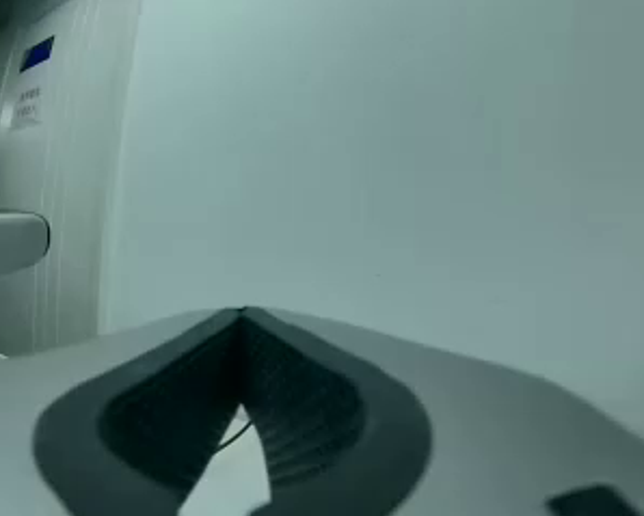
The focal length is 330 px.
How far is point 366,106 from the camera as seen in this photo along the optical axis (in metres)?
0.53

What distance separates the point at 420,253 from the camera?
0.54m

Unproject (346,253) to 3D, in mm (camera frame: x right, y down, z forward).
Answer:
(41, -6, 557)

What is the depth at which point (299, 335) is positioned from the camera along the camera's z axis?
3.87 inches

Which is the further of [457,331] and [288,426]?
[457,331]

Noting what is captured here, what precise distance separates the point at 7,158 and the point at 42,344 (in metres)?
0.61

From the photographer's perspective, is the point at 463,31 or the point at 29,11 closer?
the point at 463,31

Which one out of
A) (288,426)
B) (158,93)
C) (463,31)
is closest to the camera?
(288,426)

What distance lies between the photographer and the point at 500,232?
0.51m

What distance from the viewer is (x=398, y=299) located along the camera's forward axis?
21.61 inches

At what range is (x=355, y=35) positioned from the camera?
1.695ft

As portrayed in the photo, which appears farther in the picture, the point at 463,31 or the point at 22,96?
the point at 22,96

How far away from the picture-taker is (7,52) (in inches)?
28.67

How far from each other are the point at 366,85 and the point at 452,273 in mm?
343

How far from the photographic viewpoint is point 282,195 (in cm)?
56.6

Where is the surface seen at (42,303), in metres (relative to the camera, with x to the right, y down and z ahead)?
(-0.713, 0.176, 0.699)

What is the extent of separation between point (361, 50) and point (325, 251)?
36.7cm

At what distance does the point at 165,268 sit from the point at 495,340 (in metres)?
0.59

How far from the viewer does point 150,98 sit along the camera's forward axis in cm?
60.5

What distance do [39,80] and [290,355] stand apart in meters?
1.19

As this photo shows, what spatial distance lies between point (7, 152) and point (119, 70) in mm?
551

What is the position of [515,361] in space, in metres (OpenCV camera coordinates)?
(0.301, 0.174, 0.518)

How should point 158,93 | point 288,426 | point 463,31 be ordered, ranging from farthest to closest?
point 158,93
point 463,31
point 288,426
